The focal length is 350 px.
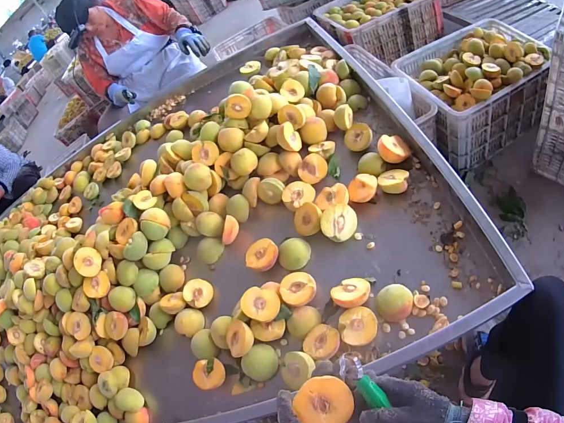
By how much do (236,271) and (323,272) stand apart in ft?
0.631

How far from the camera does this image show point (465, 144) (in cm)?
94.4

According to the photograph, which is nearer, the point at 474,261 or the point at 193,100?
the point at 474,261

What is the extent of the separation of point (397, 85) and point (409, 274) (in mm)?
629

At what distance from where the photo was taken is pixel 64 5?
3.192 ft

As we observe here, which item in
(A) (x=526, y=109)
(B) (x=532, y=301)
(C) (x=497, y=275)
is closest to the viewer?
(B) (x=532, y=301)

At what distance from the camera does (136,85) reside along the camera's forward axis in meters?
1.471

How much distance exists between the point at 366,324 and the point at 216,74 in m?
1.020

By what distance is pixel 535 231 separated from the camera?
2.768 feet

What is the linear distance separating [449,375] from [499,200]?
55.8 centimetres

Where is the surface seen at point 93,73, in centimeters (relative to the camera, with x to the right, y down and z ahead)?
(-84.9, -61.0, 131.1)

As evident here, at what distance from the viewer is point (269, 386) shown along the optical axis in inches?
20.94

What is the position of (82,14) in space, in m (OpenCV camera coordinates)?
(-0.750, -0.722, 0.991)

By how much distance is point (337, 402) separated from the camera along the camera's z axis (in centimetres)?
34.2

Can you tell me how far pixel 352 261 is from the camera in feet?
2.003

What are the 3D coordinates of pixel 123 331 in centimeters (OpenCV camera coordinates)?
(-33.1, 25.0, 64.4)

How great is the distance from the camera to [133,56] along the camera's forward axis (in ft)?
4.289

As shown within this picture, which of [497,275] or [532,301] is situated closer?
[532,301]

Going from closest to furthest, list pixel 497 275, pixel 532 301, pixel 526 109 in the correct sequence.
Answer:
pixel 532 301 < pixel 497 275 < pixel 526 109

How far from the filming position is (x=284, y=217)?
77.1 centimetres

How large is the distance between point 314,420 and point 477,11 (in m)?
1.789

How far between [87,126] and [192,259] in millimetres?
1724
